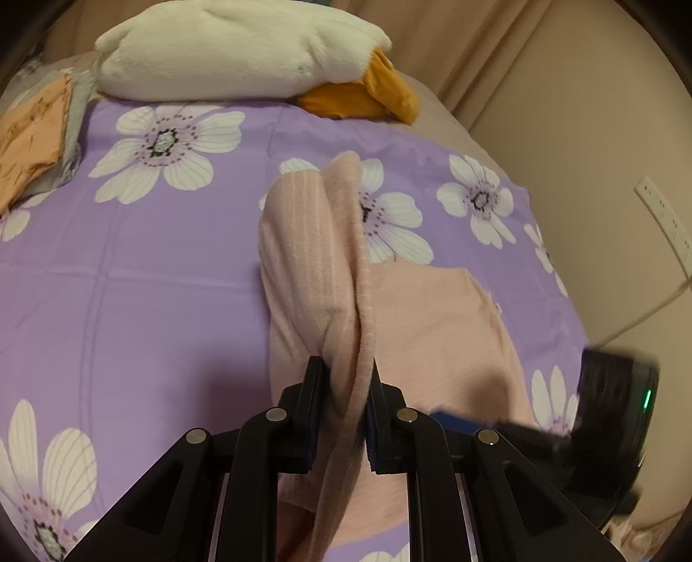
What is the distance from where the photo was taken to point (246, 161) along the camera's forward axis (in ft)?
1.045

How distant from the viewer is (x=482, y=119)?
1.055 m

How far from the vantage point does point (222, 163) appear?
304 mm

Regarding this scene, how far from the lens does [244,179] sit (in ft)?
0.997

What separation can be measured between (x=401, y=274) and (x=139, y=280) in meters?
0.267

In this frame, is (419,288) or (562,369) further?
(562,369)

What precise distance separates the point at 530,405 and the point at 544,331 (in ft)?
0.527

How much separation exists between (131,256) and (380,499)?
0.305 metres

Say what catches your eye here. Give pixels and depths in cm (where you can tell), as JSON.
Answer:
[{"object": "white plush toy", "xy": [234, 52]}, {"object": "pink ribbed garment", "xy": [437, 320], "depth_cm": 26.9}, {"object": "purple flowered sheet", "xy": [143, 268], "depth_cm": 19.7}]

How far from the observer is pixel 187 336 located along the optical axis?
18.6cm

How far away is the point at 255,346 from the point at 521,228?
0.656 m

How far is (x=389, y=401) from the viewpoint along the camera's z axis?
0.271 ft

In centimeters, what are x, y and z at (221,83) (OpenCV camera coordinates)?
(-17.6, -30.3, 25.8)

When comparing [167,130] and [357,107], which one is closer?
[167,130]

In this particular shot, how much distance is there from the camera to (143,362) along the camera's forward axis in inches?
6.27

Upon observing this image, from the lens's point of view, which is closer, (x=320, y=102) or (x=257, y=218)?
(x=257, y=218)

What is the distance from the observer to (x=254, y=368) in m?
0.194

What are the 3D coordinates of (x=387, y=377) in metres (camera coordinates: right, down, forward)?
(0.037, 0.069, 0.218)
